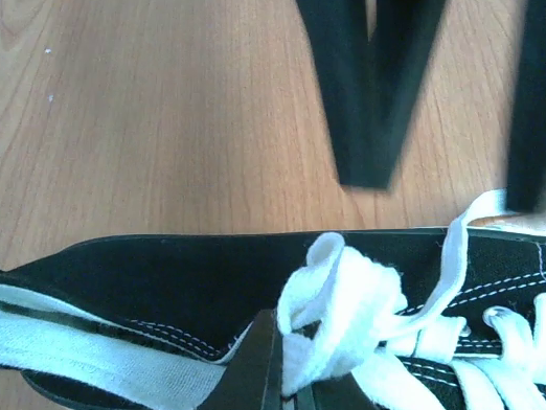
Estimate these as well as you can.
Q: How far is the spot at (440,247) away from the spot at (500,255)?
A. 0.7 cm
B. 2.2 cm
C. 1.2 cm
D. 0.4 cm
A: B. 2.2 cm
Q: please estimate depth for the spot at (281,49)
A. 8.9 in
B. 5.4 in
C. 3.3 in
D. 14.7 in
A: A. 8.9 in
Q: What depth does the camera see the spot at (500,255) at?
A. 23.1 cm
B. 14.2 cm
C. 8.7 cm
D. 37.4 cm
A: B. 14.2 cm
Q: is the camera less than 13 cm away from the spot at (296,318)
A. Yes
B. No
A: A. Yes
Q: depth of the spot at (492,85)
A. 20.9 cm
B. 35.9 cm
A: A. 20.9 cm
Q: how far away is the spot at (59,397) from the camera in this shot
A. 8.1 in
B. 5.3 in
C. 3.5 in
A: B. 5.3 in
